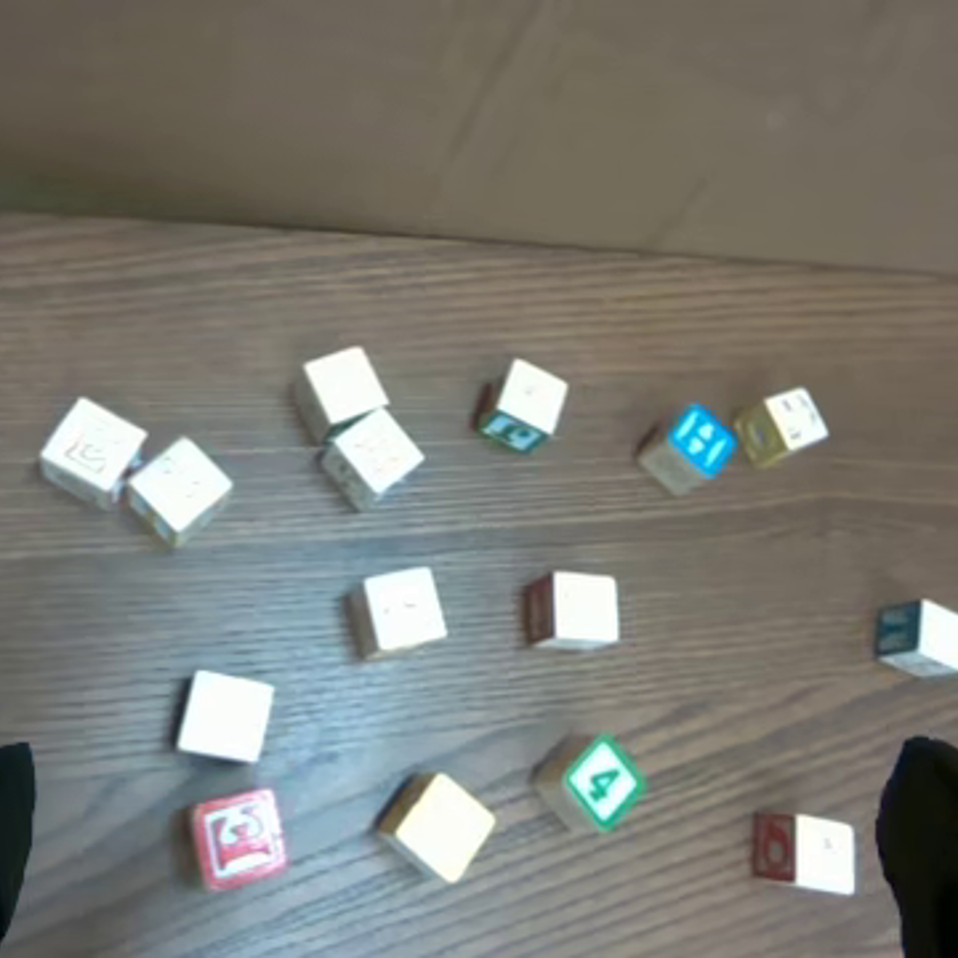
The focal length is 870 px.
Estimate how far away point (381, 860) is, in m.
0.36
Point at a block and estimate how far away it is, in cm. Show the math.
Position in the image: (437, 823)
Edges: (400, 798), (475, 852)
Span in the image = √((475 − 400)² + (852 − 798)²) = 92 px
Real span ≈ 3.6 cm
Depth = focal length × real span / span in the image = 870 × 3.6 / 92 = 34.0 cm
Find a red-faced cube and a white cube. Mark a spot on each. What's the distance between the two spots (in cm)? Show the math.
Red-faced cube: at (238, 842), depth ≈ 31.3 cm
White cube: at (224, 719), depth ≈ 32.5 cm
Gap across the image ≈ 4.2 cm
Depth gap = 32.5 − 31.3 = 1.2 cm
Total distance = √(gap across the image² + depth gap²) = √(4.2² + 1.2²) = 4.4 cm
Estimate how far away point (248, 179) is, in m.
0.41
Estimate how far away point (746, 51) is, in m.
0.37
